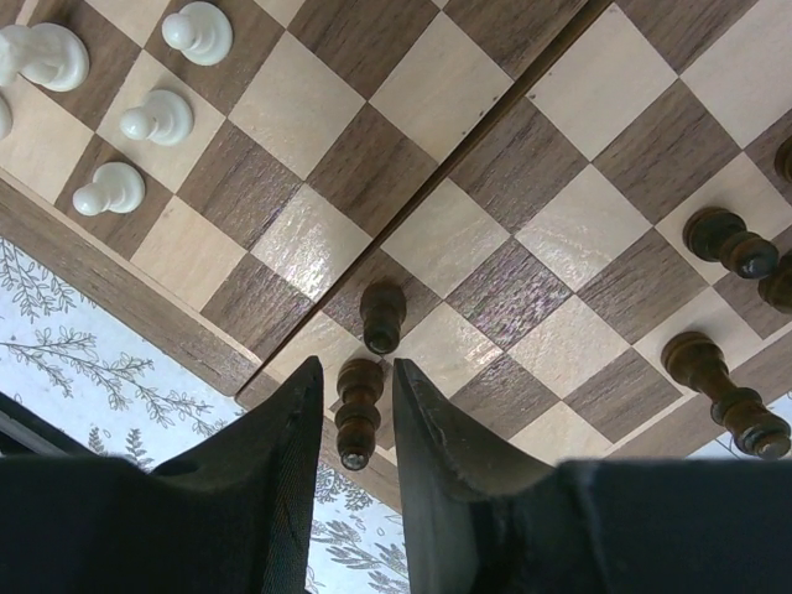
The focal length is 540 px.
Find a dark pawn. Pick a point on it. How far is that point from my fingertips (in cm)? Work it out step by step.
Where the fingertips would meet: at (358, 369), depth ~ 14.9 cm
Dark pawn: at (718, 240), depth ~ 15.2 cm
Forward = object depth - fingertip depth = 15.2 - 14.9 = 0.3 cm
Right of the fingertips ~ 10.3 cm
Down from the fingertips ~ -3.6 cm
Straight-line distance = sqrt(forward**2 + right**2 + down**2) = sqrt(0.3**2 + 10.3**2 + (-3.6)**2) = 10.9 cm
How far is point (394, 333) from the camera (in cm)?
16.0
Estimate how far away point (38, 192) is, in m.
0.17
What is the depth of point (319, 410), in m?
0.13
